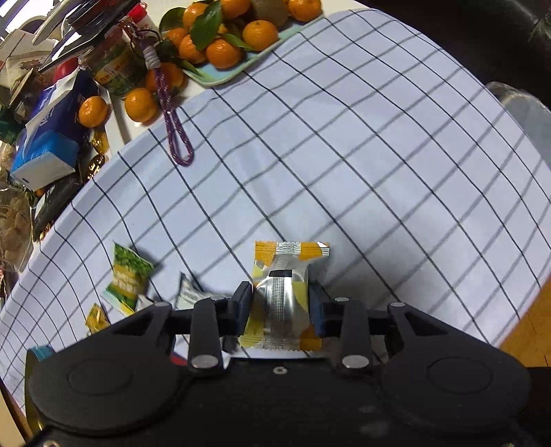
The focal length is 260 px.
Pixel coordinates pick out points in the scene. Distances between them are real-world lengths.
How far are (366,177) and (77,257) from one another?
323 mm

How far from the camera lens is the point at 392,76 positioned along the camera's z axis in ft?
0.708

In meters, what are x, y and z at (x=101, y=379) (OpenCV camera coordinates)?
(-0.041, 0.035, 0.040)

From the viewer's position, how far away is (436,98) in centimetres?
20.3

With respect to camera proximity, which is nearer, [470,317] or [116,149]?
[470,317]

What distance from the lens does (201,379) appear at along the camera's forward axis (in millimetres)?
50

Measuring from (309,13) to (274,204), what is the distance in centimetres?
24.1

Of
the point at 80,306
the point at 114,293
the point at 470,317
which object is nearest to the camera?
the point at 470,317

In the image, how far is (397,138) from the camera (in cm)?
20.2

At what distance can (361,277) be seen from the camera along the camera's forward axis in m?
0.184

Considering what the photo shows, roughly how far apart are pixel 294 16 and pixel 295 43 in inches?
1.87

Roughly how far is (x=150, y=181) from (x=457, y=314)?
30.9 cm

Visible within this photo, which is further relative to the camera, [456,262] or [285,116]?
[285,116]

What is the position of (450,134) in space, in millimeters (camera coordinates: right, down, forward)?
(159, -86, 193)

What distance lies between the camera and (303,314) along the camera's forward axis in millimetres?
131

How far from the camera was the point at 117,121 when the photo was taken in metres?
0.250

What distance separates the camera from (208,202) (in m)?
0.220

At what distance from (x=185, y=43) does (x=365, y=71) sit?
20.5 centimetres

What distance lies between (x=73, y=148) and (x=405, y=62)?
0.405 metres

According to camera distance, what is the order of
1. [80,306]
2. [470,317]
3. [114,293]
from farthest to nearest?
1. [80,306]
2. [114,293]
3. [470,317]

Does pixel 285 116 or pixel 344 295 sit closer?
pixel 344 295

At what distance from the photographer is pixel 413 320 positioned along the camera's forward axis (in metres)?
0.075

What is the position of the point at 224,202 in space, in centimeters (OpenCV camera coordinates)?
(-4.9, -2.0, 21.7)
